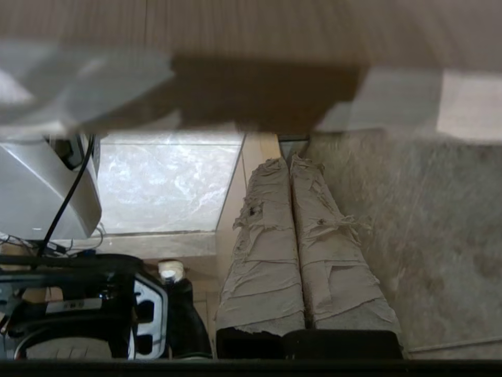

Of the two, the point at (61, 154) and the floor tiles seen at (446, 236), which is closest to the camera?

floor tiles seen at (446, 236)

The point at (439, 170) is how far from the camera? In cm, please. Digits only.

39

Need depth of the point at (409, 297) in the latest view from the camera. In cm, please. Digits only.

44

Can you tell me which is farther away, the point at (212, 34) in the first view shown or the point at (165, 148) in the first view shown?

point at (165, 148) in the first view shown

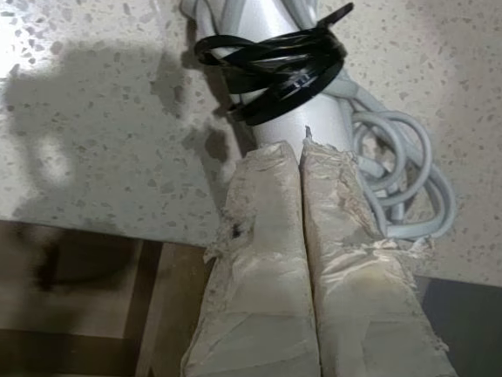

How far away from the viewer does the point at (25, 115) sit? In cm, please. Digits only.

22

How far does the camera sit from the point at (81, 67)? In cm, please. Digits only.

23

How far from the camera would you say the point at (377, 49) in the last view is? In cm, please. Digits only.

28

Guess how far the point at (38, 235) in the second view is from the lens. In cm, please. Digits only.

79

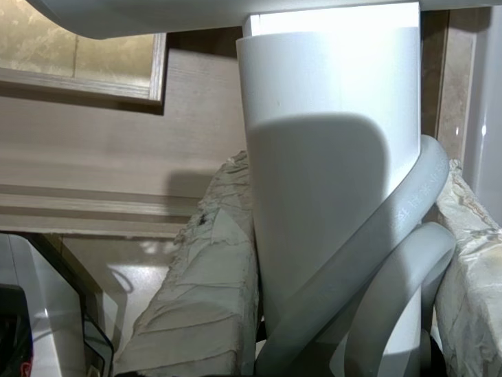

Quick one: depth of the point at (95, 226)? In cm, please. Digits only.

66

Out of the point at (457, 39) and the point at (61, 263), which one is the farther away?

point at (61, 263)

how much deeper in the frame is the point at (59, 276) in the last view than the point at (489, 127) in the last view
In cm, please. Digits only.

25

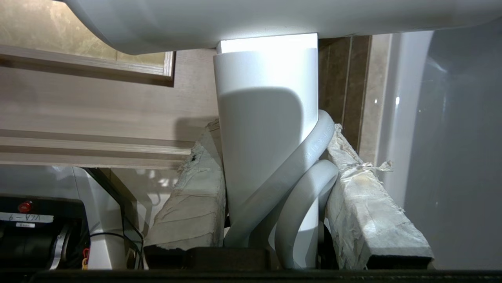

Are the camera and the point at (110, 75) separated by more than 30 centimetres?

yes

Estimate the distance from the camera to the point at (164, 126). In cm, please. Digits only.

69

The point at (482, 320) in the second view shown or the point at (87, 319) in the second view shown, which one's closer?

point at (87, 319) in the second view shown

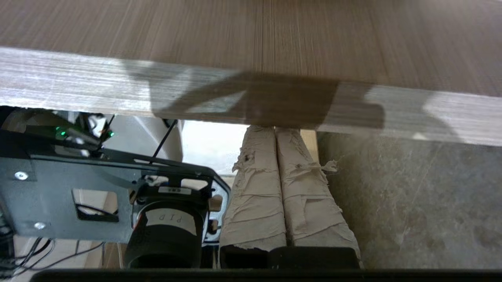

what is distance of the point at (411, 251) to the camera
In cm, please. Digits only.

42

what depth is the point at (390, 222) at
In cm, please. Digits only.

48

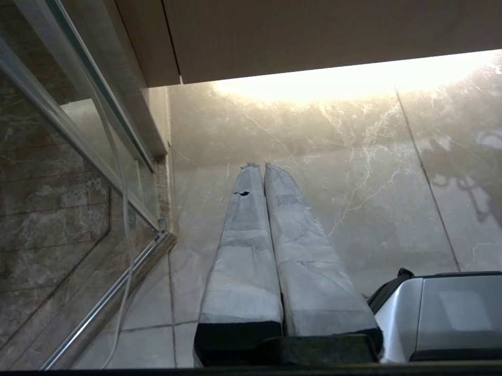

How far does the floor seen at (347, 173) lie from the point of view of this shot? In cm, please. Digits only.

77

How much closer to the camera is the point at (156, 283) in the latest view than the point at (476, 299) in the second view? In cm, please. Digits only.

46

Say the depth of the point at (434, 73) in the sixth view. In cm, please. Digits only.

88

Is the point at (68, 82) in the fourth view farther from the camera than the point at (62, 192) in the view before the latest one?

yes

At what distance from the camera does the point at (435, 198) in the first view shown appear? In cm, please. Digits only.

40

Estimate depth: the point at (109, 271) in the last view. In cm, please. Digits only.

62

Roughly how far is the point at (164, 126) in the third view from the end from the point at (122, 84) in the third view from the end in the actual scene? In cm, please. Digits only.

15

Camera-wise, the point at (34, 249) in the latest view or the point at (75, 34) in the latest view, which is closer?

point at (75, 34) in the latest view

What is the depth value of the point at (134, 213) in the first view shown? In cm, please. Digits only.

104

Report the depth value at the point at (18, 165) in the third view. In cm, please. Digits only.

79

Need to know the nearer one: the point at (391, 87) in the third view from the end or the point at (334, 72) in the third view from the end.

point at (391, 87) in the third view from the end

